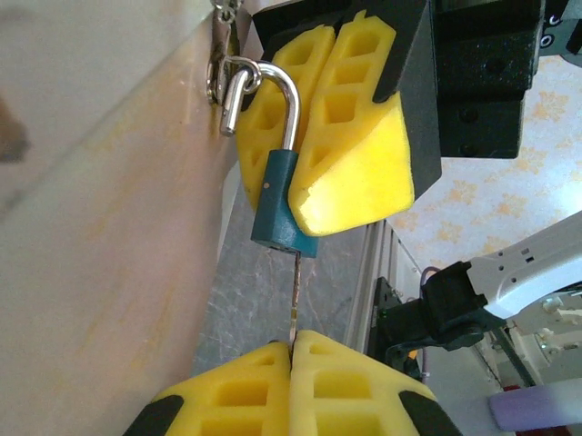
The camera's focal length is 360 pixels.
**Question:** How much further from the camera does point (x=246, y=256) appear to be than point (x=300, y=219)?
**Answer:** 25.4cm

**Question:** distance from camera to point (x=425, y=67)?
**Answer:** 10.1cm

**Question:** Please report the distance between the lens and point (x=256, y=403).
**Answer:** 7.1cm

